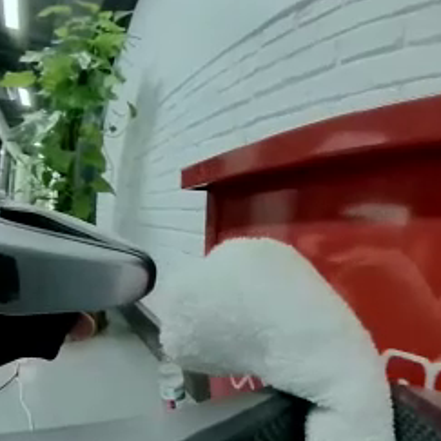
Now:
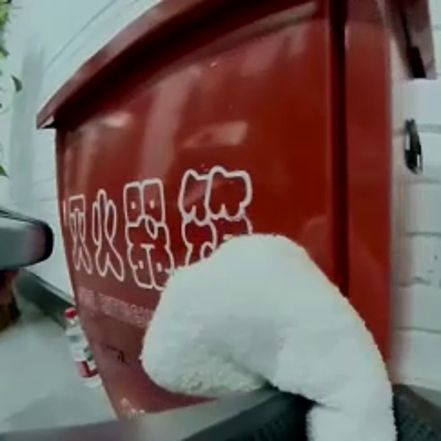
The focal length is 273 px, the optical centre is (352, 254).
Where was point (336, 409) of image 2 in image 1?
moved
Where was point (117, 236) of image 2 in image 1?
hidden
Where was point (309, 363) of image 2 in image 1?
moved
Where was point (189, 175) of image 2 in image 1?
out of view
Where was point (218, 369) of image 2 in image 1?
moved
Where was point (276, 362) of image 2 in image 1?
moved
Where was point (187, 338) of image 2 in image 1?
moved
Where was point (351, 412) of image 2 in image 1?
moved
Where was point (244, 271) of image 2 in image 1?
moved
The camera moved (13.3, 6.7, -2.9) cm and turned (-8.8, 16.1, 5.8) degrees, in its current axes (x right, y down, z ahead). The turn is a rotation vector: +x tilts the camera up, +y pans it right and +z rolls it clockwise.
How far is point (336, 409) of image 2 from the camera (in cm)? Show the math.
In image 1: it moved, so can't triangulate
Depth: about 8.4 cm
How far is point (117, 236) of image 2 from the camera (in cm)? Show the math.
In image 1: hidden, so can't triangulate
Depth: about 15.9 cm
